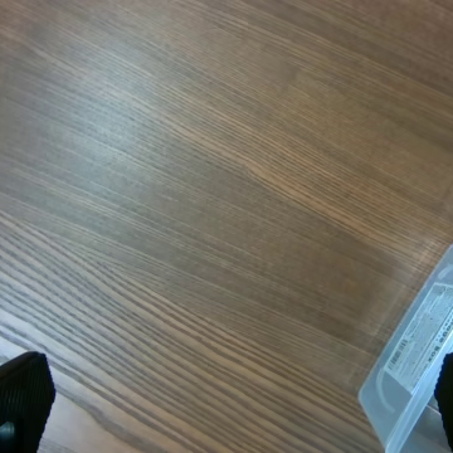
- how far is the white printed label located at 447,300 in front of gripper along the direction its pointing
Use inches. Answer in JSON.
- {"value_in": 7}
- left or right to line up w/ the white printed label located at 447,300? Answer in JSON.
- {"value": "right"}
